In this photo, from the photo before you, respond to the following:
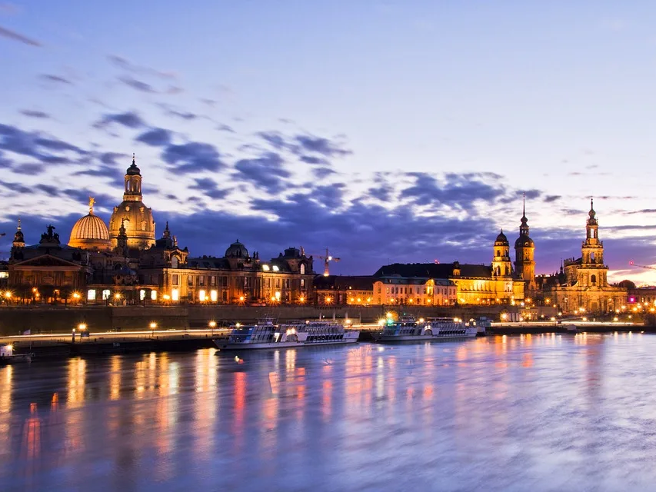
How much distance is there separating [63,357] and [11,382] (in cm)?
1856

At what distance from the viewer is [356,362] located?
71790 millimetres

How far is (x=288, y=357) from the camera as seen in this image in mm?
76893

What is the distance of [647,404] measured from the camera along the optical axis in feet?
150

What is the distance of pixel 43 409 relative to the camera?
134 feet

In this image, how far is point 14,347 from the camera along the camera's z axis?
68.5 m

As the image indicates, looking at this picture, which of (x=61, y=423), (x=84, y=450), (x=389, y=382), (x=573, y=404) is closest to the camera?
(x=84, y=450)

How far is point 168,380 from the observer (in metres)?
53.6

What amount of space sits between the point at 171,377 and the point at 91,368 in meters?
8.07

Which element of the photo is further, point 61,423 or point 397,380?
point 397,380

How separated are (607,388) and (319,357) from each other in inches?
1229

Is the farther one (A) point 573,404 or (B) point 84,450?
(A) point 573,404

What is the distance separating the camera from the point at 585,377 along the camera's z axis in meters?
59.5

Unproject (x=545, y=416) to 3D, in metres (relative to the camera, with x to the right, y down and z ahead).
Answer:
(10.90, 8.54, 41.09)

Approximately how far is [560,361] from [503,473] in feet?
160

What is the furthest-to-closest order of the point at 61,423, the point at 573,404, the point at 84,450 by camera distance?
the point at 573,404
the point at 61,423
the point at 84,450

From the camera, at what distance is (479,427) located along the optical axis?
37410 millimetres

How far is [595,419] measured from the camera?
133ft

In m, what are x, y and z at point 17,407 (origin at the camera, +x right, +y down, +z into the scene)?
(-15.73, 8.16, 41.16)

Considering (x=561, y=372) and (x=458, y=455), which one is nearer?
(x=458, y=455)

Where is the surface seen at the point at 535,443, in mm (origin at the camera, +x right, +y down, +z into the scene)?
(8574, 8182, 33870)

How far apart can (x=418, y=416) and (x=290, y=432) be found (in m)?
7.82

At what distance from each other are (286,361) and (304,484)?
44.5 metres
